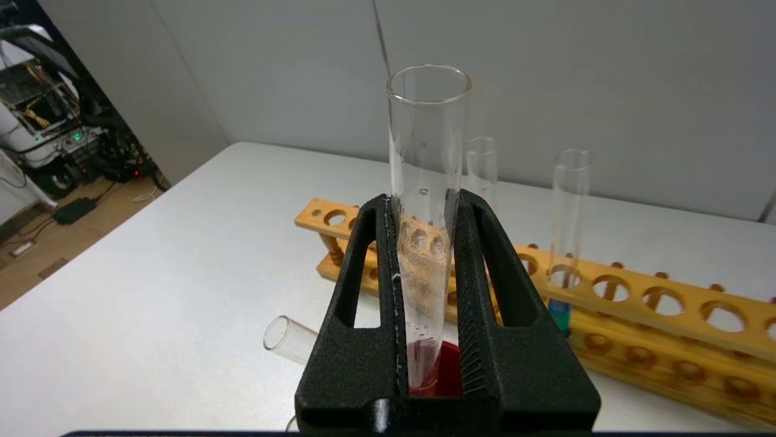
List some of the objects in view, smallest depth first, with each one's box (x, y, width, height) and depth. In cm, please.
wooden test tube rack: [295, 198, 481, 233]; 30.4 cm
black power adapter: [52, 197, 47, 28]; 225.6 cm

